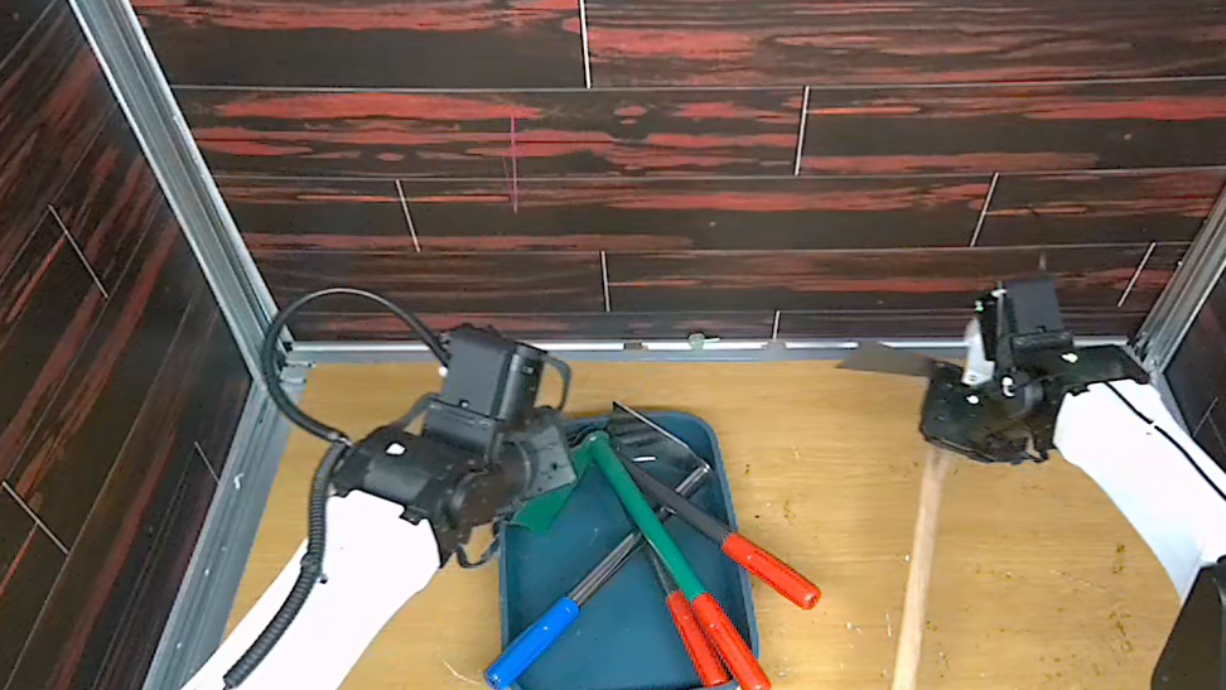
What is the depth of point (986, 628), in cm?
97.3
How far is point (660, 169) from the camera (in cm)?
103.5
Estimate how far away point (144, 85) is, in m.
0.933
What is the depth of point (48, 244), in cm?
83.3
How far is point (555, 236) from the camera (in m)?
1.117
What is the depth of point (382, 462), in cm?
55.3
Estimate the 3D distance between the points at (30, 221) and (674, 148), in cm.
60.9
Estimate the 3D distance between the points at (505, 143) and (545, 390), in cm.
47.4
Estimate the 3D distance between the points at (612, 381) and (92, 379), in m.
0.580
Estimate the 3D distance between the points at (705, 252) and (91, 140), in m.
0.655
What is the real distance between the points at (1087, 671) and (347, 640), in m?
0.761
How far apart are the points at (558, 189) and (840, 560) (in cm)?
52.9
